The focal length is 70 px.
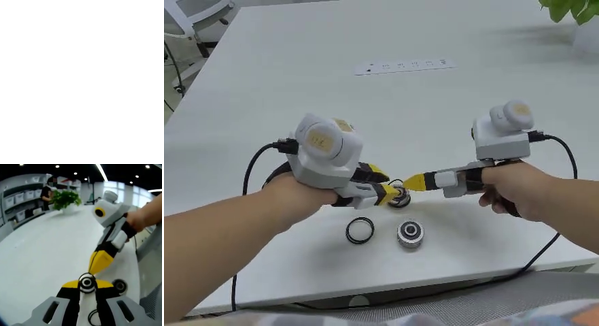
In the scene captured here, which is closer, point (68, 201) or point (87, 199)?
point (68, 201)

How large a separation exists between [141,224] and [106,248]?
0.445 feet

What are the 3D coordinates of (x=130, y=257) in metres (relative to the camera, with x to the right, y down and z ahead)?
(0.170, 0.044, 0.201)

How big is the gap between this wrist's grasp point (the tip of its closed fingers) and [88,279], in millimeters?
31

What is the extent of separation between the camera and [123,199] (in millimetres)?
3357

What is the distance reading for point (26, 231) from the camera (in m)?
0.497

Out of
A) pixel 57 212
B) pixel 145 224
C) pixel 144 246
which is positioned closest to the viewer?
pixel 145 224

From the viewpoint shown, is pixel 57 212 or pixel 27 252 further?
pixel 57 212

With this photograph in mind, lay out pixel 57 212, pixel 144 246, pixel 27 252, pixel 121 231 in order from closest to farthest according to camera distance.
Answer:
1. pixel 121 231
2. pixel 144 246
3. pixel 27 252
4. pixel 57 212

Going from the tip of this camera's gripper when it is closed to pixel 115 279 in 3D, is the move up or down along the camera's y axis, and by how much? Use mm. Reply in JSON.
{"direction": "down", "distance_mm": 25}

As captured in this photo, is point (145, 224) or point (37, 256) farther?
point (37, 256)

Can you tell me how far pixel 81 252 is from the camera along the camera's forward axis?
24.4 cm

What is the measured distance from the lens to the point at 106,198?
135mm

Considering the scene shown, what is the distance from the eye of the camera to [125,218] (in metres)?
0.119

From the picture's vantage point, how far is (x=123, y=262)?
0.190 m

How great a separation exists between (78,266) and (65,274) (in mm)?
46

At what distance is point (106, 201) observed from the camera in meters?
0.131

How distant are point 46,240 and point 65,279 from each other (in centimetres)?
24.0

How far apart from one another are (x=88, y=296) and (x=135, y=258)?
0.661 feet

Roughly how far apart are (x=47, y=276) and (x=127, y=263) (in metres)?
0.242

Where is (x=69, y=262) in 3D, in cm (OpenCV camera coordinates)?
(-3.4, 5.3, 21.0)

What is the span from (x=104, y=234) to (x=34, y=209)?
8.083 ft

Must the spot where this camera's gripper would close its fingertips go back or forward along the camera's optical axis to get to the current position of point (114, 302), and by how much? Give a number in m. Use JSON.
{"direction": "back", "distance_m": 0.067}

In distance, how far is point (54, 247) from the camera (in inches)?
10.90

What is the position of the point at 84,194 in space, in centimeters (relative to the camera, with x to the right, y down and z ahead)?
(17.8, -338.1, 398.8)

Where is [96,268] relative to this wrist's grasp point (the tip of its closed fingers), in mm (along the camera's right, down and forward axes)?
(16, -19, 10)

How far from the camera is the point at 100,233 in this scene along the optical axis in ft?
1.142
